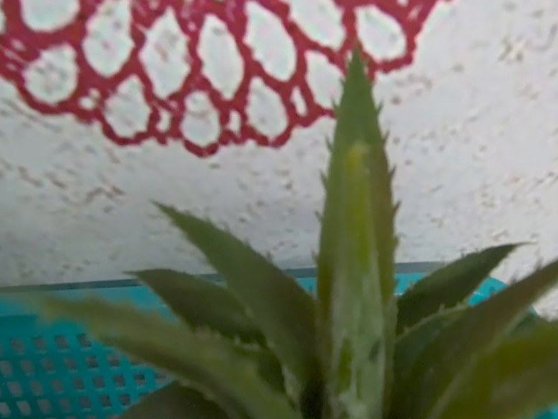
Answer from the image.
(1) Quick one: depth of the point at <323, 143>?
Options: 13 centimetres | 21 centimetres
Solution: 21 centimetres
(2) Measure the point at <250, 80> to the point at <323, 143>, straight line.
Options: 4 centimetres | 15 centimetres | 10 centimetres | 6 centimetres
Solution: 4 centimetres
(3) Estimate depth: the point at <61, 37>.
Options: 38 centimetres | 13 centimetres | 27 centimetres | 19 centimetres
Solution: 19 centimetres
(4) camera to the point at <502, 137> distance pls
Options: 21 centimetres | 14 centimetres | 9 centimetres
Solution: 21 centimetres
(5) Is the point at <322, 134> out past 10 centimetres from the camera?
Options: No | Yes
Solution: Yes
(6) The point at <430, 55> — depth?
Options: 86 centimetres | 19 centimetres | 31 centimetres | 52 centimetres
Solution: 19 centimetres
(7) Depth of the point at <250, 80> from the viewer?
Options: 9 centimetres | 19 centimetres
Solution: 19 centimetres
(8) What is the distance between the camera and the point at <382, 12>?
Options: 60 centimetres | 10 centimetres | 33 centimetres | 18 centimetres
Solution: 18 centimetres
